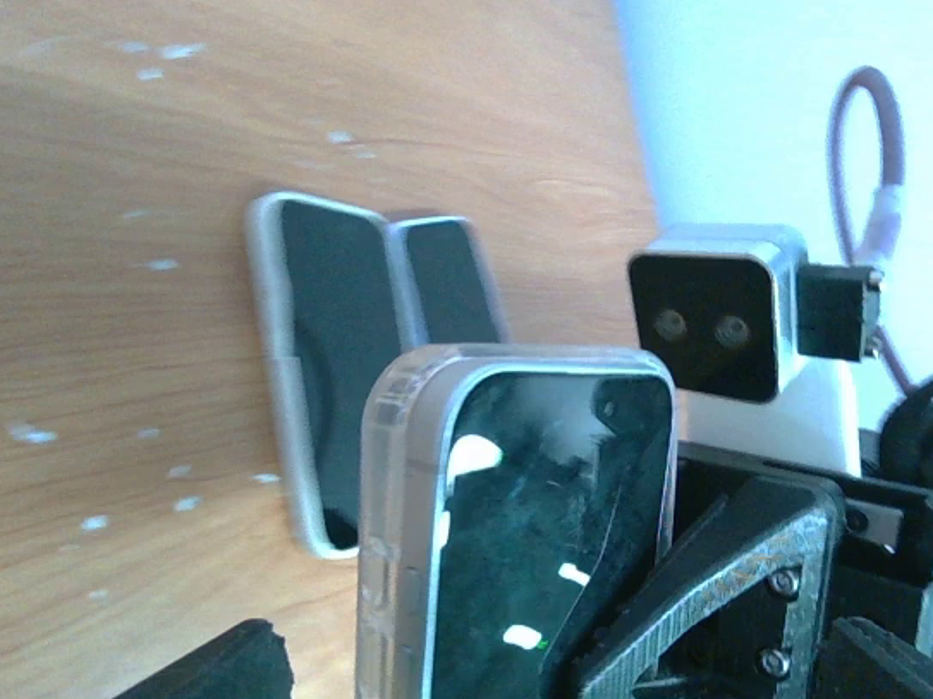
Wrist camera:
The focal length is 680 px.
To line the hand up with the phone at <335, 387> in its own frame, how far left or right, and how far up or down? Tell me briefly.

It's 90 mm left and 35 mm down.

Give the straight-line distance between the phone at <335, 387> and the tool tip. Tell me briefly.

I'd put it at 210 mm.

